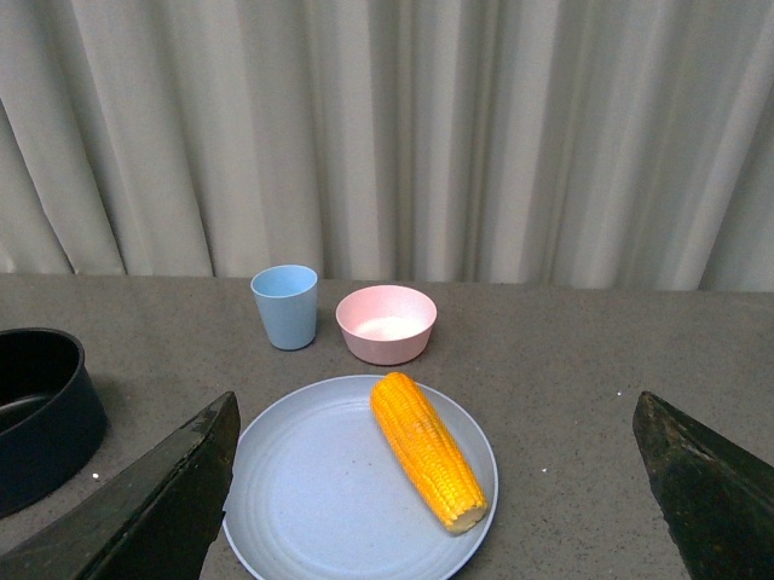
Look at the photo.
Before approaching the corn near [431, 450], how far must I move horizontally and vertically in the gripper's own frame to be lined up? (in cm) right: 2.6 centimeters, then down: 23.0 centimeters
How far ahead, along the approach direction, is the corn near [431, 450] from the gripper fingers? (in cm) 19.6 centimeters
